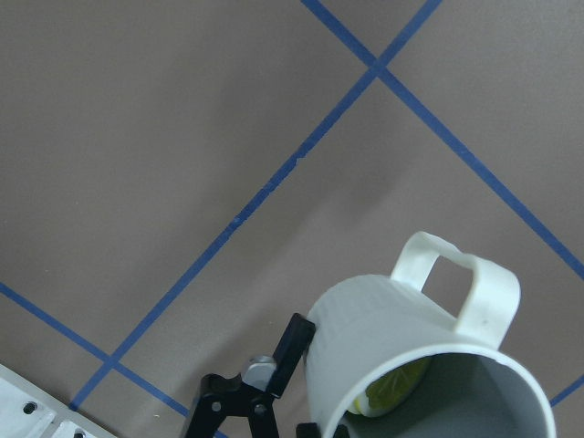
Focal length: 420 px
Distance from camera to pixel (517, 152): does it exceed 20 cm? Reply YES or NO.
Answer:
YES.
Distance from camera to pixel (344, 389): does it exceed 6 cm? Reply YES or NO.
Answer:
YES.
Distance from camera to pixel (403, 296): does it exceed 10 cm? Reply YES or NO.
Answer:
YES.
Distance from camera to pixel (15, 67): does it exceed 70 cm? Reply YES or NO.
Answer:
NO.
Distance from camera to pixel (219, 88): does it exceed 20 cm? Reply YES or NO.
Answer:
YES.
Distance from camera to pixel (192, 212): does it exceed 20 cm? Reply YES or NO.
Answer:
YES.
